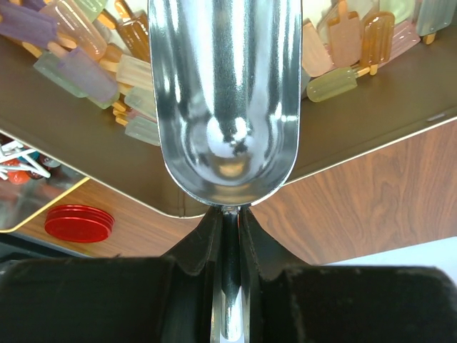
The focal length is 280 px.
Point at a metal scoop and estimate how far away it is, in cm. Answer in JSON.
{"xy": [226, 56], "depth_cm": 10.3}
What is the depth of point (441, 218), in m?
0.374
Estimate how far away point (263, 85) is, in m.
0.108
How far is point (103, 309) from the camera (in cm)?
3.1
